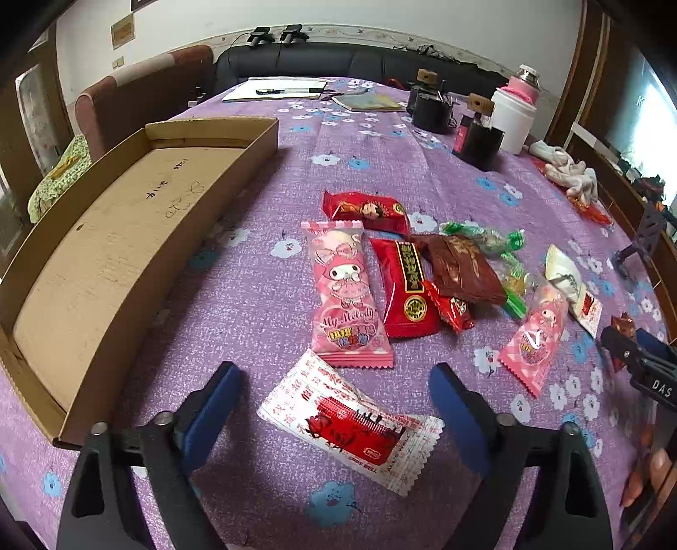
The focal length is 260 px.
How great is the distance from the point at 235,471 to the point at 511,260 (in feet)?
0.735

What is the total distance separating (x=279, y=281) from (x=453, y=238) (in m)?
0.115

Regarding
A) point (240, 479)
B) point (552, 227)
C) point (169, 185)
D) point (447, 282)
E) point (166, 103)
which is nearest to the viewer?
point (240, 479)

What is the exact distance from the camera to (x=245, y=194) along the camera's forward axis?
19.3cm

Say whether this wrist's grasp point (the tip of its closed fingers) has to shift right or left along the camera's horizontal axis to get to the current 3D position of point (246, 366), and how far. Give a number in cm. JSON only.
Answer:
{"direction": "left", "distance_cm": 4.3}

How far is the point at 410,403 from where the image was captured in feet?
0.376

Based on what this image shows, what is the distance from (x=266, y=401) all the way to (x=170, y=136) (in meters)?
0.324

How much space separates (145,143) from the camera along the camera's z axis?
0.232 meters

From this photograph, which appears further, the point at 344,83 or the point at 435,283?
the point at 344,83

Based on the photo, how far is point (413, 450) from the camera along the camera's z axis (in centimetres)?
9.6

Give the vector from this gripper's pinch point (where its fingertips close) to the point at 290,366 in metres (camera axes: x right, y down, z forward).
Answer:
(-0.021, 0.001, -0.009)

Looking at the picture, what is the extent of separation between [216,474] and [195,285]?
4.21 inches

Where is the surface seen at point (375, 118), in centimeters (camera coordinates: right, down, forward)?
(6.2, -26.5, 32.9)

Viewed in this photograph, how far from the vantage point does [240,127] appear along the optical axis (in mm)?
219

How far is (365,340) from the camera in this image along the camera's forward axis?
121 millimetres

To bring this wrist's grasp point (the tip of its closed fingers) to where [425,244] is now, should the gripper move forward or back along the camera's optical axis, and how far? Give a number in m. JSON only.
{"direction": "forward", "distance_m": 0.023}

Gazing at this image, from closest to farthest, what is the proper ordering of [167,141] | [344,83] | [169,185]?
[169,185]
[167,141]
[344,83]

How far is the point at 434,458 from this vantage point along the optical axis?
0.323ft

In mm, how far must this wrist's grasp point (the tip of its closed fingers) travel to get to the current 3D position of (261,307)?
48

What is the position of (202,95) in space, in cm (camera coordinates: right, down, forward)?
(-77.1, -114.8, 104.8)

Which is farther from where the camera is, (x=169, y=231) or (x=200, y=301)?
(x=169, y=231)

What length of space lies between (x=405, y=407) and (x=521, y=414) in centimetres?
7.6

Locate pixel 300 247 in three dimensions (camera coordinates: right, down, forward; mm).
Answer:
(-22, -29, 165)

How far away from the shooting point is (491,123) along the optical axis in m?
0.313

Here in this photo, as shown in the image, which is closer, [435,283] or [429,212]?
[435,283]

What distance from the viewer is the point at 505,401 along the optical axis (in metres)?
0.115

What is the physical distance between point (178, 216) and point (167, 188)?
5.3 cm
